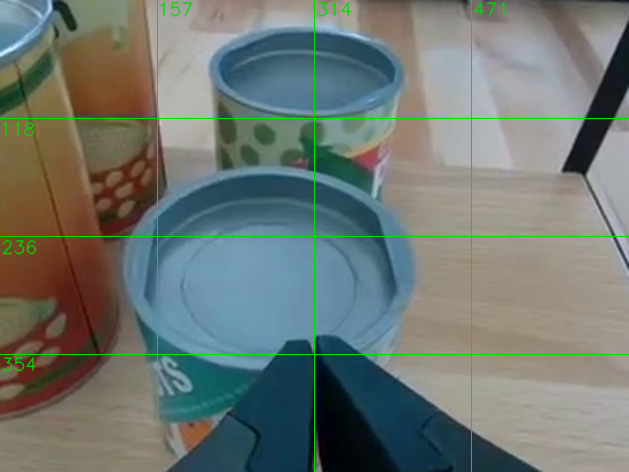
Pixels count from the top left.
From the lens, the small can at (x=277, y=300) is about 5.2 inches away.
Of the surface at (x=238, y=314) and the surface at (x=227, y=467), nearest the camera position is the surface at (x=227, y=467).
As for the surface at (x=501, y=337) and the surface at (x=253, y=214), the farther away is the surface at (x=501, y=337).
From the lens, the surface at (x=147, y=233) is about 5.3 inches away.
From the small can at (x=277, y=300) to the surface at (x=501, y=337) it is 3.7 inches.
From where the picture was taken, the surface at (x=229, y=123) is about 7.5 inches away.
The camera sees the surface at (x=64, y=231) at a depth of 5.6 inches.
